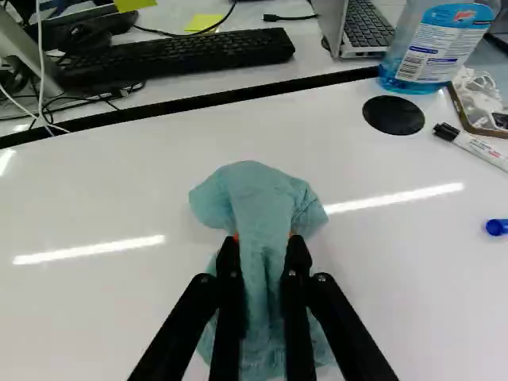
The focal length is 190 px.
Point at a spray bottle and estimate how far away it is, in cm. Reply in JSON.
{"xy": [440, 44], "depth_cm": 23.8}
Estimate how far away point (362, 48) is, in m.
0.33
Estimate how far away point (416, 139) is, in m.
0.26
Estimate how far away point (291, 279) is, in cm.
12.2
